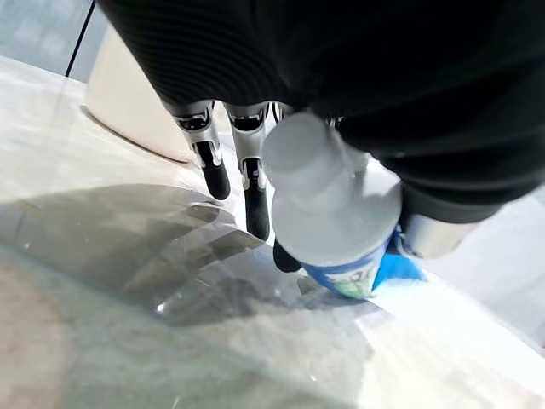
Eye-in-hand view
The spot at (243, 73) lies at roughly 8 centimetres from the camera.
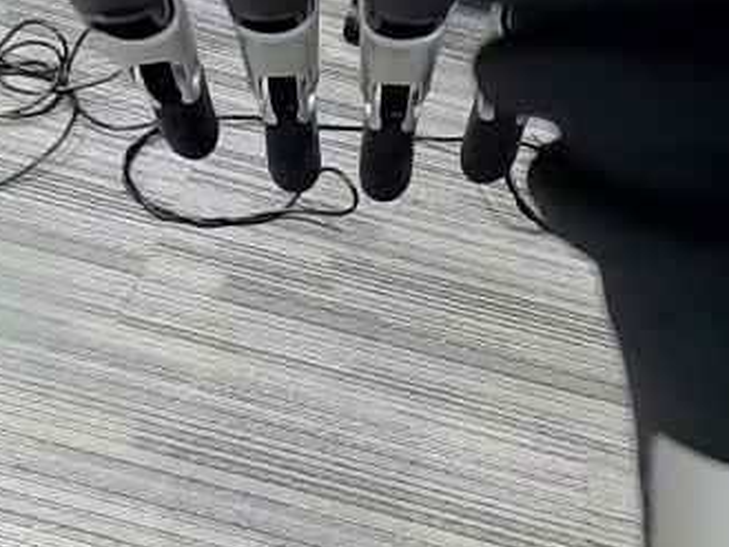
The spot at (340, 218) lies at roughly 76 centimetres from the camera.
